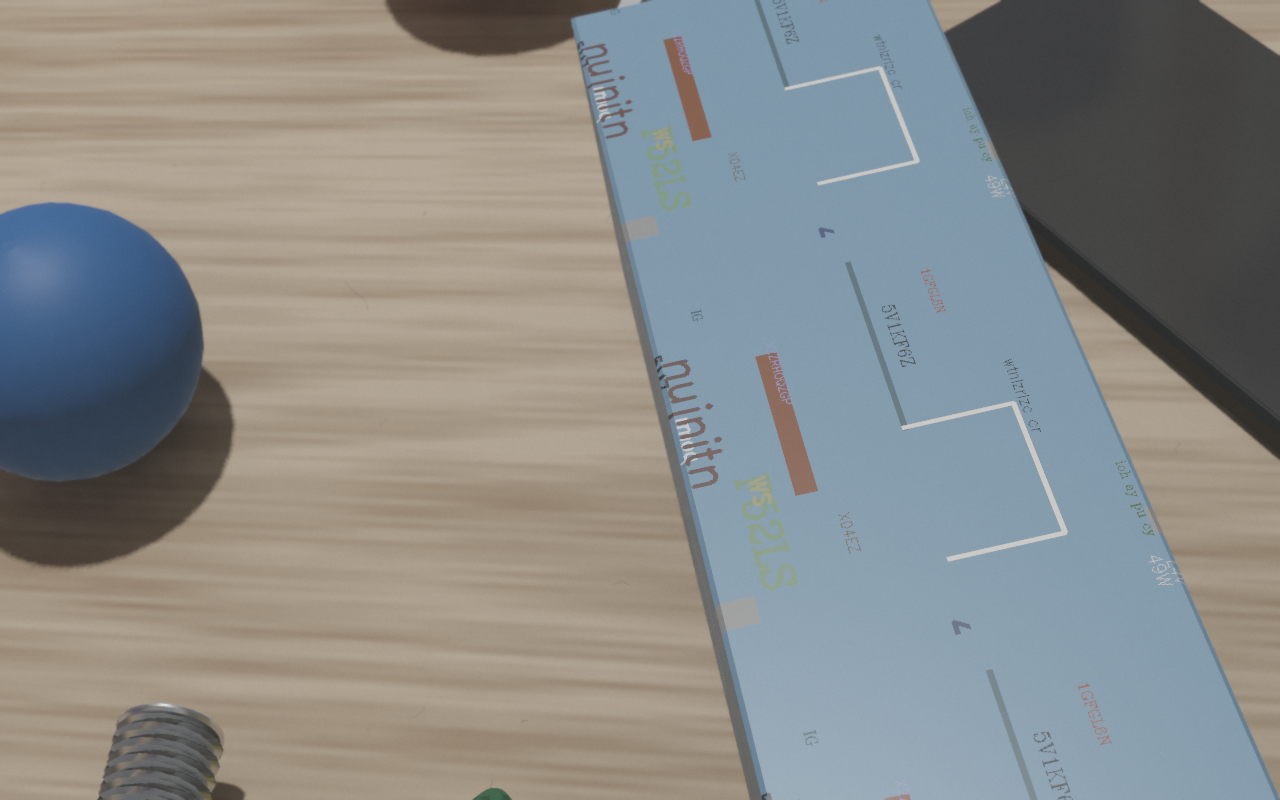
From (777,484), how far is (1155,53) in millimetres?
195

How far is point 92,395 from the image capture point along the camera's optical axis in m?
0.386

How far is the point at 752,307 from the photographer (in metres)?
0.329

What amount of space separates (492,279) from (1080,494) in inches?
7.16

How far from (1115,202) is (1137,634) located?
0.536ft

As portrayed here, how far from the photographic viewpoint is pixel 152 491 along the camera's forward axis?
418mm

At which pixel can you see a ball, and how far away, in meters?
(90,342), 0.384 meters

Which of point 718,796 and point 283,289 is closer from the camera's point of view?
point 718,796

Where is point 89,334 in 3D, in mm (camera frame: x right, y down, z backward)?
(-105, -13, -384)

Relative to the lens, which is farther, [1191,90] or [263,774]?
[1191,90]

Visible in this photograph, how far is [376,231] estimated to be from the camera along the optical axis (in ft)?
1.506

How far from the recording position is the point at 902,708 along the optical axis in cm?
27.7

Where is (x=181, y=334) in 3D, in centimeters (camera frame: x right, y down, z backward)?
(-9.1, -1.3, -40.0)

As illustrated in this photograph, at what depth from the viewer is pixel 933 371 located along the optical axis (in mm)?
315

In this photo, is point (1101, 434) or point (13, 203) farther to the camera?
point (13, 203)

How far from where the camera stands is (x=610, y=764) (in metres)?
0.362

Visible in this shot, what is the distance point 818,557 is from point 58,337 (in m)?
0.166

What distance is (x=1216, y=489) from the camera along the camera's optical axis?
1.253 ft
